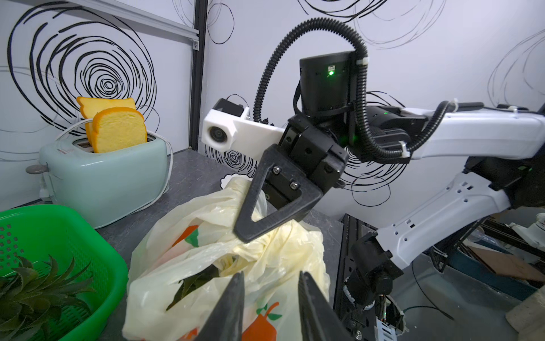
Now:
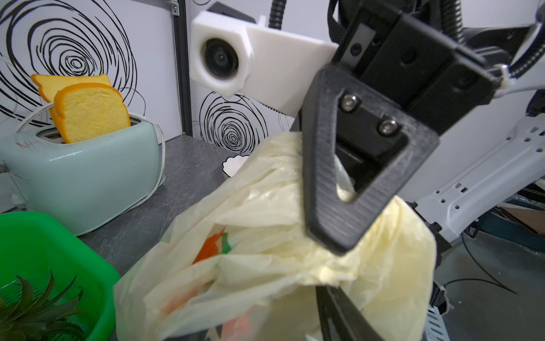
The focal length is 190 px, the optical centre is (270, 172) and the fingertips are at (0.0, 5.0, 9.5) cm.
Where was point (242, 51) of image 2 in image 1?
[229, 134]
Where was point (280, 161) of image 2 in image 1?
[235, 194]
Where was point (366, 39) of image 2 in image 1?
[293, 136]
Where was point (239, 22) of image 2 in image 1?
[230, 116]
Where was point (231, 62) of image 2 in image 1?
[224, 136]
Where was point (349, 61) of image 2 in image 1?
[287, 143]
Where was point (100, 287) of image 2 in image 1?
[109, 271]
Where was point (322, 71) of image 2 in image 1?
[266, 150]
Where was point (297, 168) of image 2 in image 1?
[241, 201]
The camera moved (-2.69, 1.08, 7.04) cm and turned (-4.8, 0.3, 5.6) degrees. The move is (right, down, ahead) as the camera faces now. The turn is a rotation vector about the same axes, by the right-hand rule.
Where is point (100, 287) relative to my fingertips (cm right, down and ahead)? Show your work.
In image 1: (109, 271)
Lens distortion: small
Corrected for the turn = (109, 271) rotated by (4.8, -0.3, -5.6) degrees = (123, 266)
Disparity in x = 123 - 100 = 23 px
Pixels from centre = 123 - 270 = -147 px
Depth = (focal length * move right - pixels from centre * move ahead) / disparity = (190 * (-2.69) - (-147) * 7.04) / 23 = (-511.1 - (-1034.88)) / 23 = 523.78 / 23 = 22.8 cm
Right of the camera ≈ -20.5 cm
Down from the camera ≈ 12.9 cm
From the fingertips = (right, down, depth) - fingertips = (-20.5, 12.9, 22.8) - (0.0, 5.0, 9.5) = (-20.5, 7.9, 13.3) cm
Is that point where the fingertips would close? no
